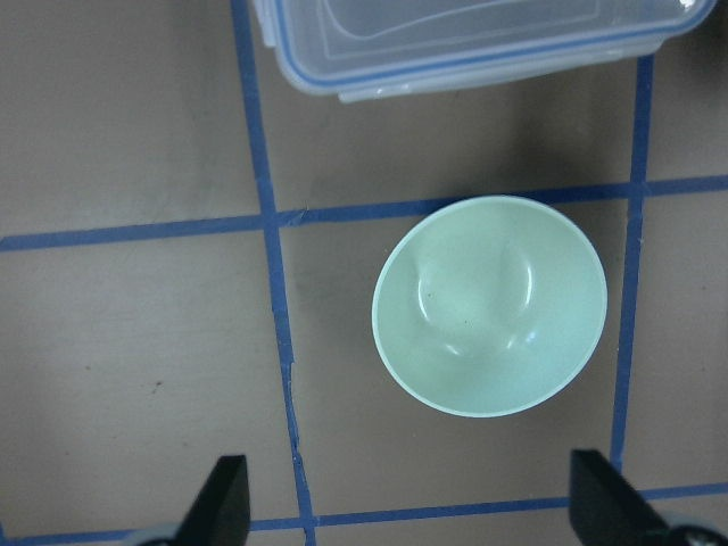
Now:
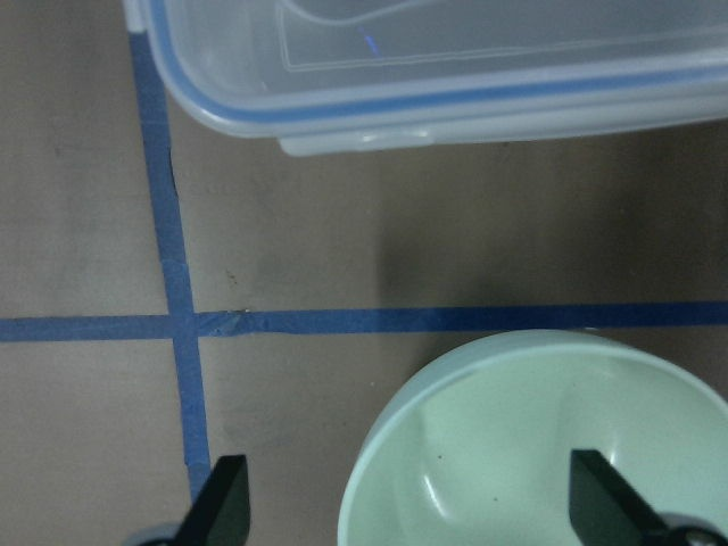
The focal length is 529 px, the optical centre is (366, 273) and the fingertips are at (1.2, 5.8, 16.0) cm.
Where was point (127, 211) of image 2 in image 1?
[235, 150]
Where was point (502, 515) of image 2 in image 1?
[471, 331]
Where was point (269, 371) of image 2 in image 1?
[322, 247]
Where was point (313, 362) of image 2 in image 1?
[349, 239]
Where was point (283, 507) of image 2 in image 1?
[335, 337]
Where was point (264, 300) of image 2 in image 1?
[318, 201]
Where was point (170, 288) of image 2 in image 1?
[261, 197]
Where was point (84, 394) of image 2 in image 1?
[210, 268]
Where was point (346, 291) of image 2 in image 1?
[367, 193]
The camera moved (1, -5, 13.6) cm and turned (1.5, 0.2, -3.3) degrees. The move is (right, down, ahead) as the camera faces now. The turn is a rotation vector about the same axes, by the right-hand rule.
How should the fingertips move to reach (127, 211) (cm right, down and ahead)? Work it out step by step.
Match in image 1: (235, 150)
Lens distortion: small
Corrected for the turn = (235, 150) rotated by (-1.5, -0.2, 3.3) degrees = (241, 157)
Parallax in x = 241 − 127 = 114 px
Pixels from centre = 241 − 366 = -125 px
Depth = (focal length × move right − pixels from centre × move ahead) ÷ parallax = (529 × 1 − (-125) × 13.6) ÷ 114 = (529 − (-1700)) ÷ 114 = 2229 ÷ 114 = 19.6 cm
Right of the camera = (x − centre x) × depth ÷ focal length = (127 − 366) × 19.6 ÷ 529 = -8.9 cm
Down from the camera = (y − centre y) × depth ÷ focal length = (211 − 273) × 19.6 ÷ 529 = -2.3 cm
From the fingertips = (right, down, depth) − fingertips = (-8.9, -2.3, 19.6) − (1.2, 5.8, 16.0) = (-10.1, -8.1, 3.6) cm
Would the fingertips close on that exact spot? no
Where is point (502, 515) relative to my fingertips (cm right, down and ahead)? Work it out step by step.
Match in image 1: (471, 331)
Lens distortion: small
Corrected for the turn = (471, 331) rotated by (-1.5, -0.2, 3.3) degrees = (466, 351)
Parallax in y = 351 − 515 = -164 px
Pixels from centre = 351 − 273 = 78 px
Depth = (focal length × move down − pixels from centre × move ahead) ÷ parallax = (529 × (-5) − 78 × 13.6) ÷ (-164) = (-2645 − 1060.8) ÷ (-164) = -3705.8 ÷ (-164) = 22.6 cm
Right of the camera = (x − centre x) × depth ÷ focal length = (502 − 366) × 22.6 ÷ 529 = 5.8 cm
Down from the camera = (y − centre y) × depth ÷ focal length = (515 − 273) × 22.6 ÷ 529 = 10.3 cm
From the fingertips = (right, down, depth) − fingertips = (5.8, 10.3, 22.6) − (1.2, 5.8, 16.0) = (4.6, 4.5, 6.6) cm
Would the fingertips close on that exact spot? no
